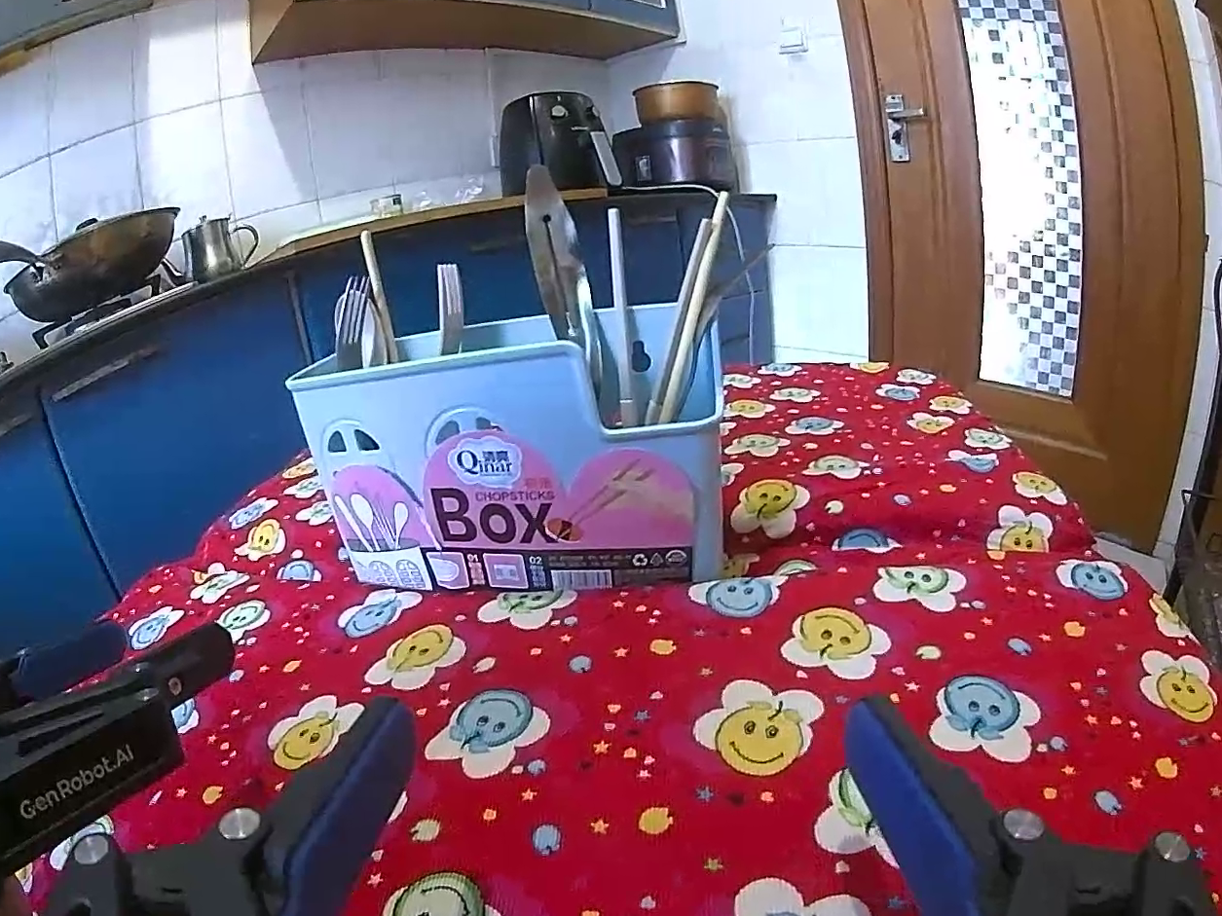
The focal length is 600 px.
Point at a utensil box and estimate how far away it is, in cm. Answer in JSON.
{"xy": [477, 466], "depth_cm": 23.2}
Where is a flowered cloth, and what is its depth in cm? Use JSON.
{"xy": [634, 901], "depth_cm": 12.8}
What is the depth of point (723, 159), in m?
1.296
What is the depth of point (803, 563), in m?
0.275
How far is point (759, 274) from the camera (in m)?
1.462
